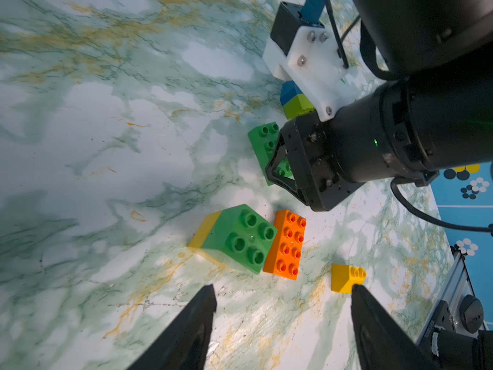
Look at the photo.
The depth at the green square brick at (x=241, y=236) is 13.0 centimetres.
The left/right displacement of the small orange sloped lego brick at (x=282, y=261) relative to the tool tip is 0.5 centimetres to the right.
The TCP must translate sideways to align with the yellow brick at (x=347, y=275), by 8.6 centimetres to the right.
Seen from the wrist camera, the green square brick at (x=241, y=236) is offset from the fingertips by 2.3 centimetres to the left.
Ignoring sideways offset, the small orange sloped lego brick at (x=282, y=261) is ahead of the fingertips along the gripper's pointing direction by 9.3 centimetres.
Relative to the camera, the yellow brick at (x=347, y=275) sits at a depth of 26.1 centimetres.
